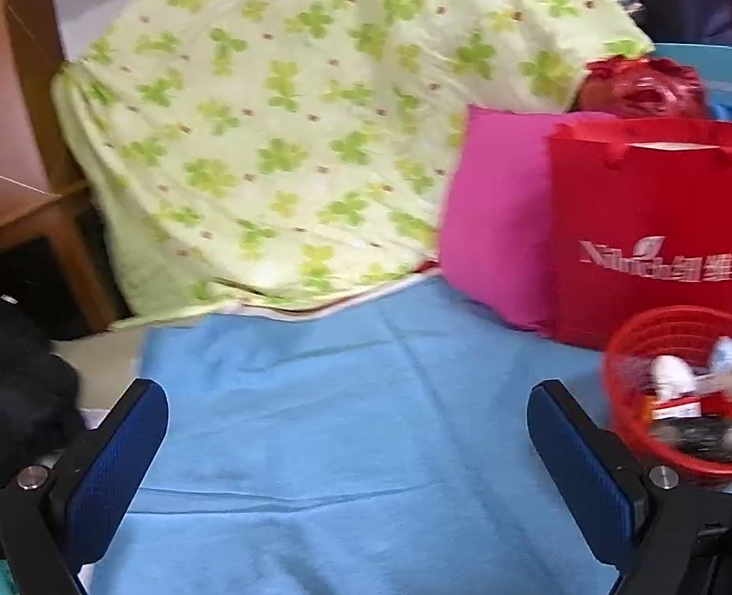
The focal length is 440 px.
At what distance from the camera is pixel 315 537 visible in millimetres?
456

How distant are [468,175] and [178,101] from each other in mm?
776

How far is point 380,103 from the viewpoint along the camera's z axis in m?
1.098

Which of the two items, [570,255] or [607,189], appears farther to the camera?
[570,255]

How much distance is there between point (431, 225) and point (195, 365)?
679 mm

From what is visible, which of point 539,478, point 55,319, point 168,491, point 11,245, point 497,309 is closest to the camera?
point 539,478

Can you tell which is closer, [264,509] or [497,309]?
[264,509]

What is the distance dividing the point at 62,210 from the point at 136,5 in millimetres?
618

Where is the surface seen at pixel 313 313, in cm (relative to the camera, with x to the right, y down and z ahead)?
(-11.6, 3.6, 97.1)

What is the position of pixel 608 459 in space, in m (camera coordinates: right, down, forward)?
(0.054, 0.037, 0.083)

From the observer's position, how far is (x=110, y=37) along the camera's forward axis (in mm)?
921

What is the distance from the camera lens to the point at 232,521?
49.4 cm

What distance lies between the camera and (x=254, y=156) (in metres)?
1.100

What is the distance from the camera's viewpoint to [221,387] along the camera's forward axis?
772 millimetres

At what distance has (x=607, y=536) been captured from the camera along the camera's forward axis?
0.237 feet

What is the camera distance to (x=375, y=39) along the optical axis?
1013 millimetres

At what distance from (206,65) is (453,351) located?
0.947 meters

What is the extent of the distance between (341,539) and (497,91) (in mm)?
865

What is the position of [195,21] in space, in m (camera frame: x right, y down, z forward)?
(-0.458, -0.740, 0.959)

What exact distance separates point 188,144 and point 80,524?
3.772 ft

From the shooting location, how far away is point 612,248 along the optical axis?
527mm

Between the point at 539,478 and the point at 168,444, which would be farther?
the point at 168,444

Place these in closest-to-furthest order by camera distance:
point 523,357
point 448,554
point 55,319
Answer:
point 448,554 < point 523,357 < point 55,319
